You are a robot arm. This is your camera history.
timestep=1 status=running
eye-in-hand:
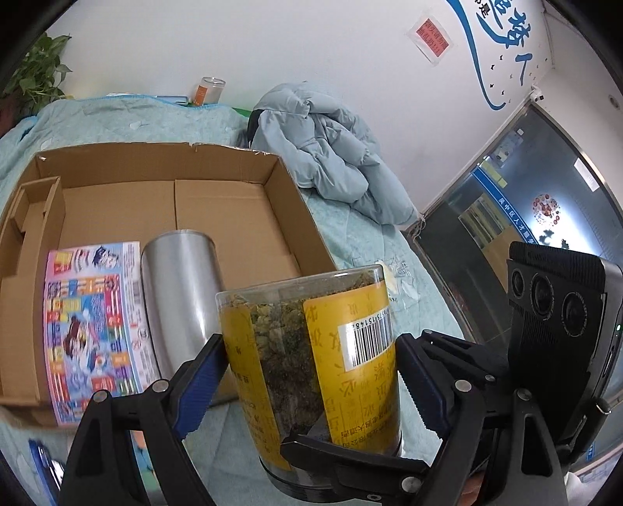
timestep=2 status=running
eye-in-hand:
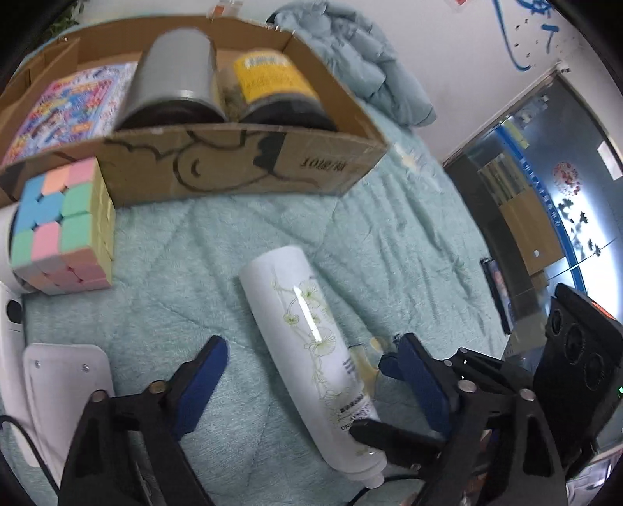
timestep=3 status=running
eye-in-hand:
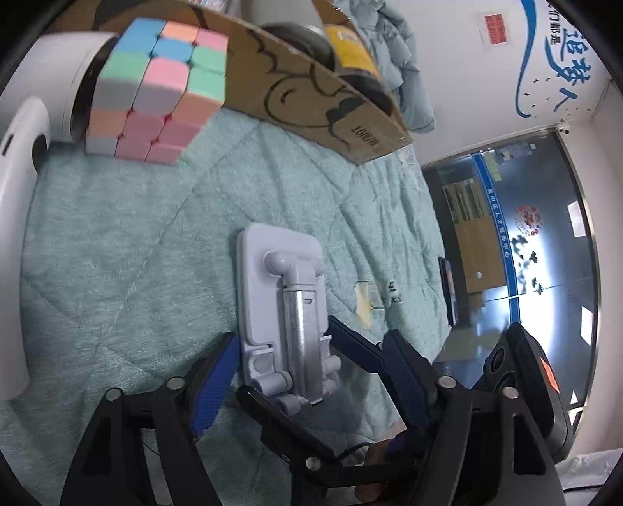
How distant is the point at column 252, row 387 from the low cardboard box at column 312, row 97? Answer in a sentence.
Between the low cardboard box at column 312, row 97 and the point at column 252, row 387, the distance is 19.4 centimetres.
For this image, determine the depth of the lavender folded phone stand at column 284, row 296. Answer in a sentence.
In camera coordinates, the lavender folded phone stand at column 284, row 296 has a depth of 12.9 centimetres.
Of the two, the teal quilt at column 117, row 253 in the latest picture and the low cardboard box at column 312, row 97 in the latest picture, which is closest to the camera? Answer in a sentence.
The teal quilt at column 117, row 253 in the latest picture and the low cardboard box at column 312, row 97 in the latest picture differ in depth, and the closer of them is the teal quilt.
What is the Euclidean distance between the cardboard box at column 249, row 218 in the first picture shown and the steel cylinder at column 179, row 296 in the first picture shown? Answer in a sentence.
Measured in 3D, the distance from the cardboard box at column 249, row 218 in the first picture shown to the steel cylinder at column 179, row 296 in the first picture shown is 21.9 centimetres.
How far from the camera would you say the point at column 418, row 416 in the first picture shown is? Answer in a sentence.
The distance from the camera to the point at column 418, row 416 in the first picture shown is 31.7 centimetres.
